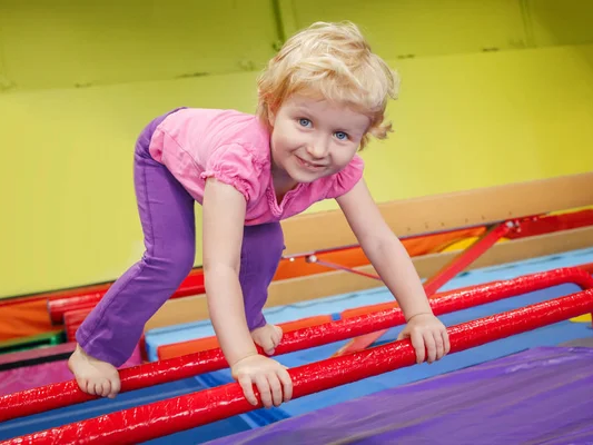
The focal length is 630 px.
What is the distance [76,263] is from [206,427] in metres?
2.87

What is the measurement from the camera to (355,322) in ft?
5.24

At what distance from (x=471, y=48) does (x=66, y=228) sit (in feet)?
13.0

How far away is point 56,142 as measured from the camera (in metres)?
4.60

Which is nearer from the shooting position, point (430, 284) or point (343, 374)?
point (343, 374)

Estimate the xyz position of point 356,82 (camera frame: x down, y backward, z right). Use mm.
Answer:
(-243, -1099, 104)

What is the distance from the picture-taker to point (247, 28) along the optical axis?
5.30 m

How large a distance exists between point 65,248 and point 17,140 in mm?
844

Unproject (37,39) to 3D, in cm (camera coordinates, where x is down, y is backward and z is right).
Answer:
(-138, -474, -196)

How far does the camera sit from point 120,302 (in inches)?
52.3

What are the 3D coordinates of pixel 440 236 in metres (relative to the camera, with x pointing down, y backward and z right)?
(0.11, -5.06, 1.14)

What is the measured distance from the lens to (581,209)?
18.6 ft

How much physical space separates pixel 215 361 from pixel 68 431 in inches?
21.2

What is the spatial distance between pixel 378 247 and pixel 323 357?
133cm

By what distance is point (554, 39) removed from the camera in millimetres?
6250

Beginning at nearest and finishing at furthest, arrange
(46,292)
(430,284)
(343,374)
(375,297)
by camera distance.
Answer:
(343,374) < (430,284) < (375,297) < (46,292)

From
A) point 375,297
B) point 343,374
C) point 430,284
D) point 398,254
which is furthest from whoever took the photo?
point 375,297

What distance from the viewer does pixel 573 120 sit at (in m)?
6.02

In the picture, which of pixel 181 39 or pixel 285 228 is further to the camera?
pixel 181 39

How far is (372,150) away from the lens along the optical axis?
17.7 feet

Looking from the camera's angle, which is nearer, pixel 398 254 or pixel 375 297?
pixel 398 254

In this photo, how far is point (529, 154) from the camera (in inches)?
231

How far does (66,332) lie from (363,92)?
2.91 meters
